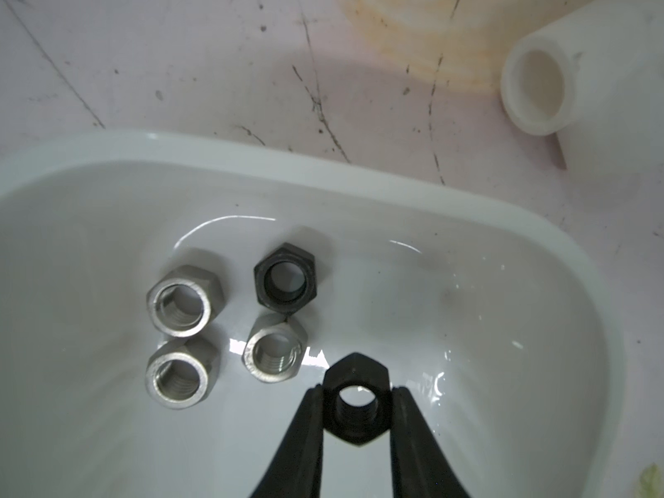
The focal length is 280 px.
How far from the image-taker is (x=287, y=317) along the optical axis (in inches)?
4.81

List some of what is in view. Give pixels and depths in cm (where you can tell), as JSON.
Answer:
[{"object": "black nut", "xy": [356, 367], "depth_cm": 9.7}, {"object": "white storage box", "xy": [391, 188]}]

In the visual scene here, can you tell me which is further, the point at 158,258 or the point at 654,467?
the point at 654,467

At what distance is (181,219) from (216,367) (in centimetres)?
6.0

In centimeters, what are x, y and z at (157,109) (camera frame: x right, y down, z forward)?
(-6.7, -5.0, 11.3)

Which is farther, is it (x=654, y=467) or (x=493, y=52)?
(x=654, y=467)

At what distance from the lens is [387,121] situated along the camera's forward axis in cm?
11.6

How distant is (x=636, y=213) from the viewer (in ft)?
0.417

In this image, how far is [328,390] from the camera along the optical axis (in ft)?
0.306

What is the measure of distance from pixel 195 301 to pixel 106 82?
8.4 cm

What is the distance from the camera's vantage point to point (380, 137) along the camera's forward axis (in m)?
0.117

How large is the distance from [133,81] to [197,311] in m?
0.085

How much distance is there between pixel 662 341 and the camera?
5.47 inches

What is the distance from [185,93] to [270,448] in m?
0.150

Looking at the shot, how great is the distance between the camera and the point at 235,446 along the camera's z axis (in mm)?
136

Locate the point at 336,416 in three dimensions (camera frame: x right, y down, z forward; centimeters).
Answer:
(0.2, 5.1, 9.3)

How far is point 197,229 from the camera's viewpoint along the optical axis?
11.9cm
